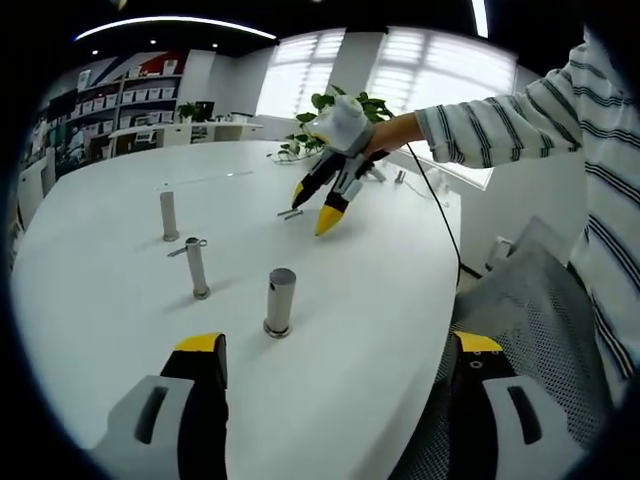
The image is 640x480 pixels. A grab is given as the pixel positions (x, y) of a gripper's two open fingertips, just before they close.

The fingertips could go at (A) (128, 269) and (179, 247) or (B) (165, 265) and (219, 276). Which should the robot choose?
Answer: B

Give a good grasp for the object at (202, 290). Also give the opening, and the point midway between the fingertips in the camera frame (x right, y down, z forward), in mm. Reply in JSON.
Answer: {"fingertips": [[187, 291], [206, 253]], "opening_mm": 54, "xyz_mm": [-125, 24, 163]}

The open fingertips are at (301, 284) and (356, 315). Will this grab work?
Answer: No

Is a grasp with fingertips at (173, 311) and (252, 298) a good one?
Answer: No

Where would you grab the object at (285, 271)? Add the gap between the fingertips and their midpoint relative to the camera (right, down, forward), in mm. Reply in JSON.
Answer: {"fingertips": [[258, 285], [302, 323]], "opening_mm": 52, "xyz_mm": [-44, 48, 162]}

